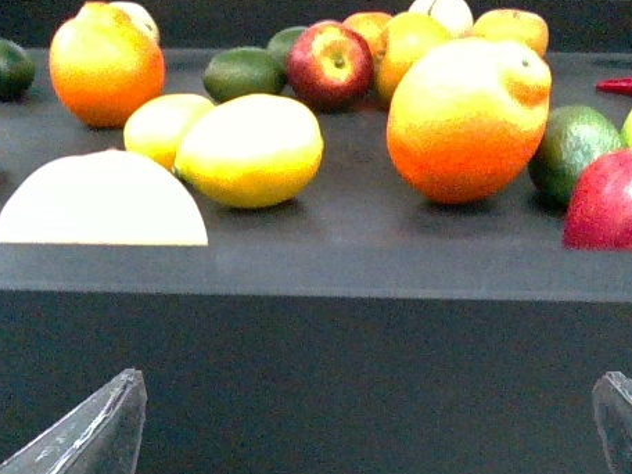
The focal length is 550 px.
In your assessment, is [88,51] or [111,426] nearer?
[111,426]

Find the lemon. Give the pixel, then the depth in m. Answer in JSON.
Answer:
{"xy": [251, 148], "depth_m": 0.308}

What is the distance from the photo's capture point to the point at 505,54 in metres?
0.295

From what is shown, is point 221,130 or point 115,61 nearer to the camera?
point 221,130

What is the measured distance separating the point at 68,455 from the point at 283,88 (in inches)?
18.58

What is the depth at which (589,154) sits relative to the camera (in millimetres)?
302

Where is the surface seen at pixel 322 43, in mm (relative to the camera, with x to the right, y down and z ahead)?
(5, -165, 482)

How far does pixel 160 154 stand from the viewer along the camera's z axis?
358mm

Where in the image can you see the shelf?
[320, 345]

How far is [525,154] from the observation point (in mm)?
303

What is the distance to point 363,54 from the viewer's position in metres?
0.492

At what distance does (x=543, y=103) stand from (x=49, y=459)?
29.9 cm

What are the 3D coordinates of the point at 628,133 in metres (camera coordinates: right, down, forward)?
(0.193, -0.064, 0.341)

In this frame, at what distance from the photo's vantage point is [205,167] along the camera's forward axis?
313mm

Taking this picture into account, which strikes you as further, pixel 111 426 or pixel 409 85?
pixel 409 85

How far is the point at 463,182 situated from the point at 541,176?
51 mm

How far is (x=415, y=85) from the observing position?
1.016 ft

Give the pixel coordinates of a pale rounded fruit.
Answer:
(100, 203)

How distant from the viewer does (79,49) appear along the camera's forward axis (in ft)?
1.483

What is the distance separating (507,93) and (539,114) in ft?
0.082
